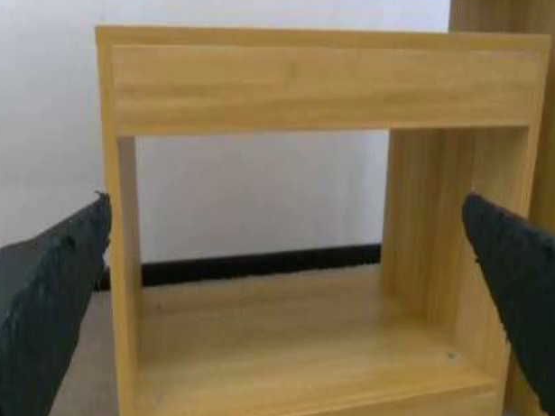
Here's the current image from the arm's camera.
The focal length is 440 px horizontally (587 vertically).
Checking the point at <335, 212> against the point at <55, 193>, the one with less depth is the point at <55, 193>.
The point at <547, 217> and the point at <228, 164> sit about 0.73 metres from each other.
The point at <432, 296> sits 0.85 metres from the camera.
Between the point at <547, 217> and the point at <125, 113>, the nearer to the camera turns out to be the point at <125, 113>.
The range from the camera to the point at <228, 164> is 1.16 metres.
The camera depth at the point at <243, 263> is 1.22 metres.
